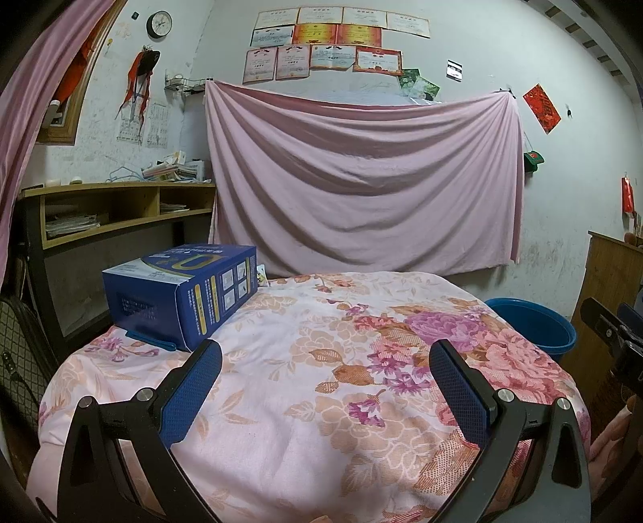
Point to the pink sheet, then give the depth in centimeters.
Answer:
(361, 181), 117.3 centimeters

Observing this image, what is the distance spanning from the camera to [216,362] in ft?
0.326

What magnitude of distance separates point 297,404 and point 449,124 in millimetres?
1449

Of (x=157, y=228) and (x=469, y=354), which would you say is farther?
(x=157, y=228)

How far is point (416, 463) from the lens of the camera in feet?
0.348

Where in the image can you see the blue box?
(181, 297)

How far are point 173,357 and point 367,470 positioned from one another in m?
0.188

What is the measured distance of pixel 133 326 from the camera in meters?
0.219

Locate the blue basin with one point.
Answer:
(534, 321)

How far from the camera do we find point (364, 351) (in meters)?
0.239

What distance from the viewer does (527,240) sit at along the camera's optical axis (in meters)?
1.203

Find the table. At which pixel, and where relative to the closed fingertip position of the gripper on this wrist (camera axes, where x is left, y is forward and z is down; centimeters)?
(281,402), offset (3.0, 3.0, 6.1)

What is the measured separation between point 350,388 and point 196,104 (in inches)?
67.51

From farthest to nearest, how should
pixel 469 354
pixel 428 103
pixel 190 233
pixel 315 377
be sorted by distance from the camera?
pixel 190 233 > pixel 428 103 > pixel 469 354 > pixel 315 377

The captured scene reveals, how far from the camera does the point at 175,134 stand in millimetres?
1156

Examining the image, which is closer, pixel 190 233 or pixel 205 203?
pixel 205 203

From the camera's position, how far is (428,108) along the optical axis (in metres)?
1.035

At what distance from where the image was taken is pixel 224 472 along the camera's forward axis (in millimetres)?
102

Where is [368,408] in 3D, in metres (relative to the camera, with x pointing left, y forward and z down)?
(-0.034, 0.162, 0.102)

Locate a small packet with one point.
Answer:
[262,277]

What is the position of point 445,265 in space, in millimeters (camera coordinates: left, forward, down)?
(-670, 1228, -30)

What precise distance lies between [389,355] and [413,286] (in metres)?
0.288
